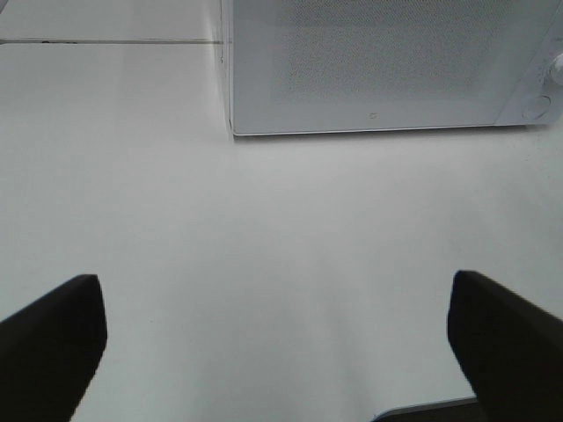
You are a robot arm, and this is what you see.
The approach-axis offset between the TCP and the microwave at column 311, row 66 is 376 millimetres.
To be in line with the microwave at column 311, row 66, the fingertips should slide 39 millimetres right.
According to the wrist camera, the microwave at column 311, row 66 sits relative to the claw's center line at 33 millimetres up.
